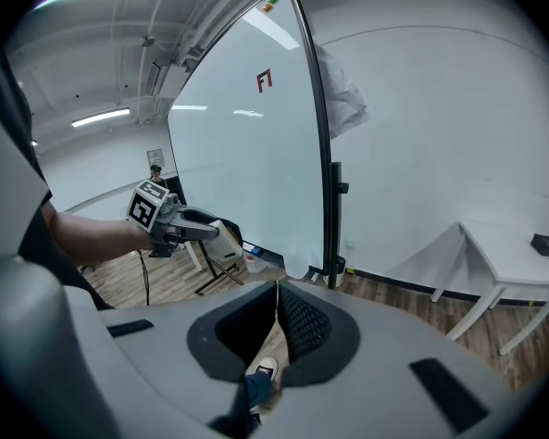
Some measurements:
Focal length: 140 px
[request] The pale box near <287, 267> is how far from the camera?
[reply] It's 0.417m away.
